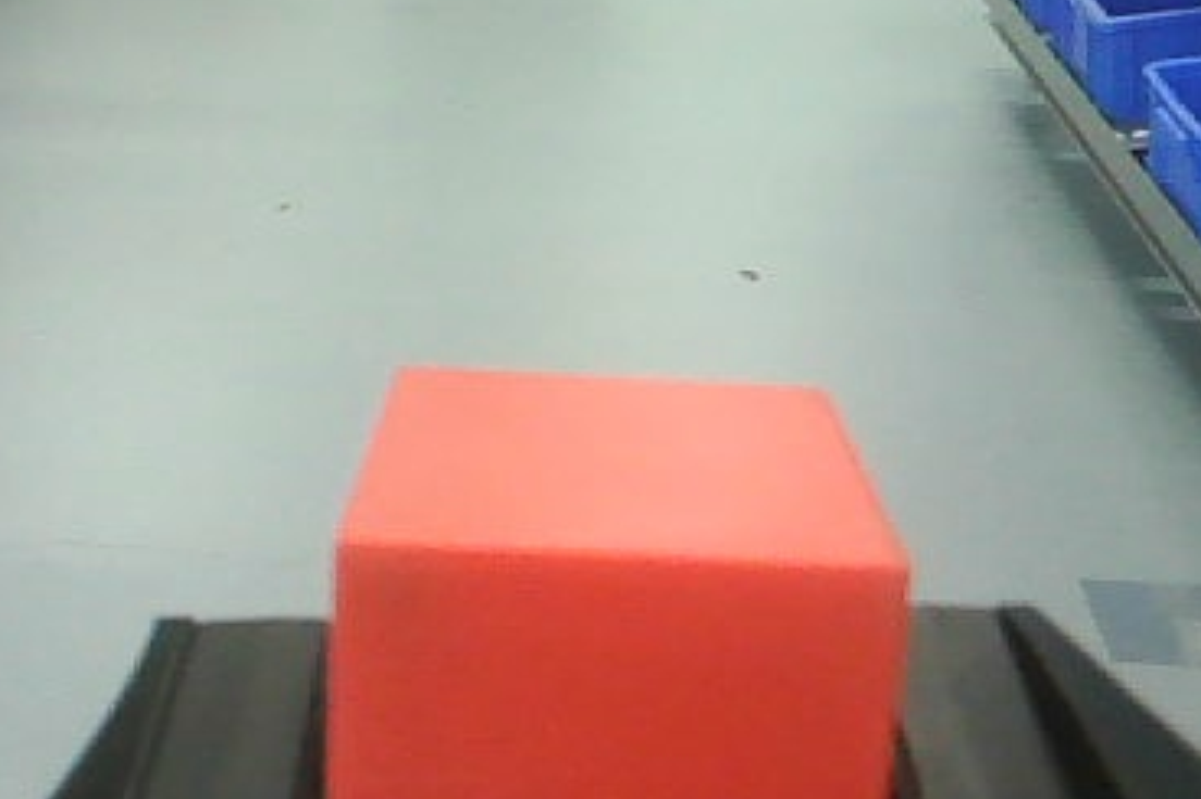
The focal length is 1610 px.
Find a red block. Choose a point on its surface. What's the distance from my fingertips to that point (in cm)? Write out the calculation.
Where the fingertips would meet: pixel (589, 685), depth ≈ 12.0 cm
Red block: pixel (618, 618), depth ≈ 10.1 cm
Ahead = object depth − fingertip depth = 10.1 − 12.0 = -1.9 cm
Right of the fingertips ≈ 0.2 cm
Down from the fingertips ≈ -0.9 cm
Distance = √(ahead² + right² + down²) = √((-1.9)² + 0.2² + (-0.9)²) = 2.1 cm
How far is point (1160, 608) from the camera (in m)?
1.626
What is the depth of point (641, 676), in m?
0.104
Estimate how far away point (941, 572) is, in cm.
166.9
